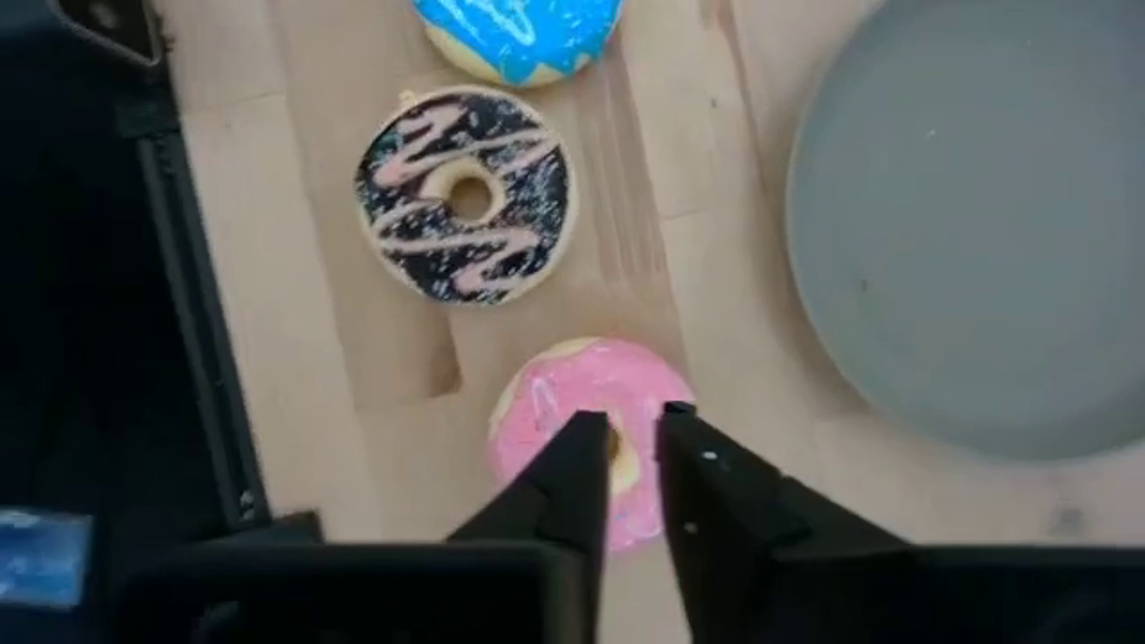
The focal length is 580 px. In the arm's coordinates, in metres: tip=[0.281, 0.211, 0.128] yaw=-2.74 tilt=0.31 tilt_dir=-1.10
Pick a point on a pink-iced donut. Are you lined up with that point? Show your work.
Pink-iced donut: at (598, 374)
Where the gripper would land: (610, 360)
Offset right in the picture ≈ -0.005 m
Offset up in the picture ≈ -0.006 m
Picture right, in the arm's axes = (cos(yaw), sin(yaw)) = (cos(-2.74), sin(-2.74)) = (-0.920, -0.391)
Picture up, in the arm's axes = (-sin(yaw), cos(yaw)) = (0.391, -0.920)
Move = offset right × picture right + offset up × picture up = -0.005 × (-0.920, -0.391) + (-0.006) × (0.391, -0.920) = (0.002, 0.007) m
Goal = tip + move = (0.281, 0.211) + (0.002, 0.007) = (0.283, 0.218) m
Length of the move = √(0.002² + 0.007²) = 0.007 m
Lined up (within 0.02 m)? 0.007 < 0.02, so yes
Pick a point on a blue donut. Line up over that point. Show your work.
Blue donut: at (534, 36)
Where the gripper would land: (610, 360)
Offset right in the picture ≈ -0.029 m
Offset up in the picture ≈ 0.118 m
Picture right, in the arm's axes = (cos(yaw), sin(yaw)) = (cos(-2.74), sin(-2.74)) = (-0.920, -0.391)
Picture up, in the arm's axes = (-sin(yaw), cos(yaw)) = (0.391, -0.920)
Move = offset right × picture right + offset up × picture up = -0.029 × (-0.920, -0.391) + 0.118 × (0.391, -0.920) = (0.073, -0.097) m
Goal = tip + move = (0.281, 0.211) + (0.073, -0.097) = (0.354, 0.114) m
Length of the move = √(0.073² + (-0.097)²) = 0.121 m
Lined up before moving (within 0.02 m)? 0.121 ≥ 0.02, so no
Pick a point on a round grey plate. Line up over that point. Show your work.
Round grey plate: at (968, 179)
Where the gripper would land: (610, 360)
Offset right in the picture ≈ 0.147 m
Offset up in the picture ≈ 0.072 m
Picture right, in the arm's axes = (cos(yaw), sin(yaw)) = (cos(-2.74), sin(-2.74)) = (-0.920, -0.391)
Picture up, in the arm's axes = (-sin(yaw), cos(yaw)) = (0.391, -0.920)
Move = offset right × picture right + offset up × picture up = 0.147 × (-0.920, -0.391) + 0.072 × (0.391, -0.920) = (-0.107, -0.124) m
Goal = tip + move = (0.281, 0.211) + (-0.107, -0.124) = (0.174, 0.087) m
Length of the move = √((-0.107)² + (-0.124)²) = 0.164 m
Lined up before moving (within 0.02 m)? 0.164 ≥ 0.02, so no
